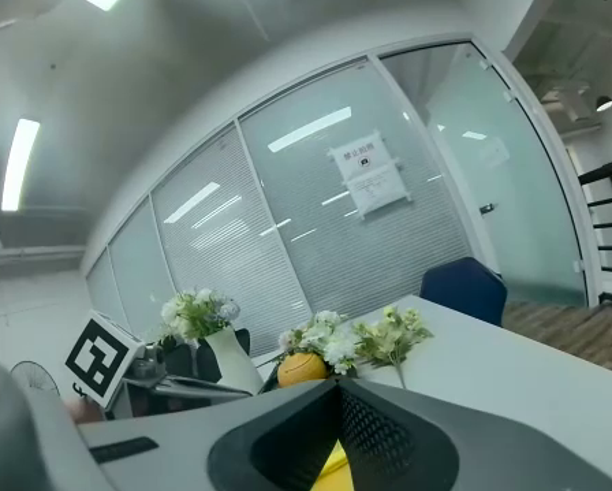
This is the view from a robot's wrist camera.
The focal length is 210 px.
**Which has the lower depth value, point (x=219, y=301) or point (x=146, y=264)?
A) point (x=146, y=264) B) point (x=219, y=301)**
B

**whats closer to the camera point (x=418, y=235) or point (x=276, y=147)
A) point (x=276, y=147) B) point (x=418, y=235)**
B

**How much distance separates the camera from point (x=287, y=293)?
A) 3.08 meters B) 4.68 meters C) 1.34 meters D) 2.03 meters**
C

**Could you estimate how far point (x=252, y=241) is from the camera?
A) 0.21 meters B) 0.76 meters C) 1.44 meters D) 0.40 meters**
C

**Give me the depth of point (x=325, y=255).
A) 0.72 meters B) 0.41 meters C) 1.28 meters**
C

